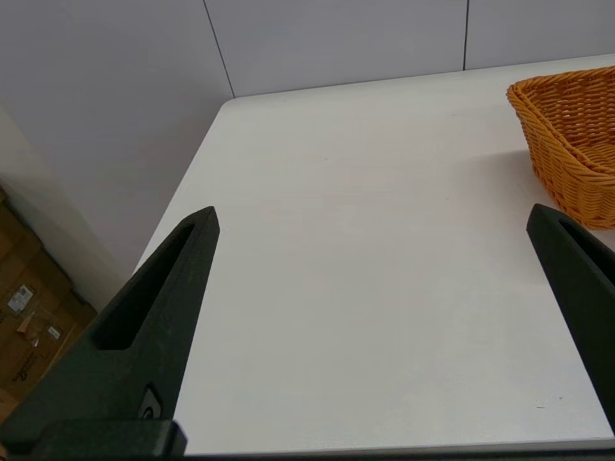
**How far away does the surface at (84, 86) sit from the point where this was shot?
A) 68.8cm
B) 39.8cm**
A

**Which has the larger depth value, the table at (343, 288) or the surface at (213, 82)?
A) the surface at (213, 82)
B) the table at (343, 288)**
A

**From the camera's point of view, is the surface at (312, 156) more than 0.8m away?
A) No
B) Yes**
A

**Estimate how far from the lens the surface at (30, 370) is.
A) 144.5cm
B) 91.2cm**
B

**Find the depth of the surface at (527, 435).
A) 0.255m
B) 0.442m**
A

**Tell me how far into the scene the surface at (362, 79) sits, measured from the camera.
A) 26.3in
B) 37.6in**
A

